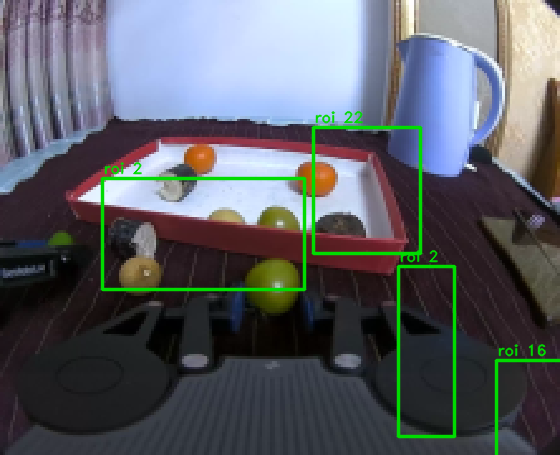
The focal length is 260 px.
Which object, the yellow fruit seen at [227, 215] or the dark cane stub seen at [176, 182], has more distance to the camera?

The dark cane stub

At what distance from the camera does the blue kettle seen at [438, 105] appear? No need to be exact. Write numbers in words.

Thirty-two centimetres

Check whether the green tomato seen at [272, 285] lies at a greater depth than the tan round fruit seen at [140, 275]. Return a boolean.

False

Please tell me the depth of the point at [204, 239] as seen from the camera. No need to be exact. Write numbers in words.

Twenty centimetres

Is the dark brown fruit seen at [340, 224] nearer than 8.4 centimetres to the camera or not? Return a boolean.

False

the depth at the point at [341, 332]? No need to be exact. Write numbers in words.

Seven centimetres

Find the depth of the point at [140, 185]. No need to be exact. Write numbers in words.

Thirty centimetres

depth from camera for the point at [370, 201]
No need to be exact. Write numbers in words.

Twenty-seven centimetres

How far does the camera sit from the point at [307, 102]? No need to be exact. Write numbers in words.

Eighty-two centimetres

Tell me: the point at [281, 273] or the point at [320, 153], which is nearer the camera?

The point at [281, 273]

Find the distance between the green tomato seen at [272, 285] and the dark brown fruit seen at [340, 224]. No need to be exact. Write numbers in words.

Nine centimetres

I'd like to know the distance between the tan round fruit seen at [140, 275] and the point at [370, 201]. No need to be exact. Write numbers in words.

Twenty-three centimetres

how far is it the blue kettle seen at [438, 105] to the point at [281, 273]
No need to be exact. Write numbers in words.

Thirty-eight centimetres

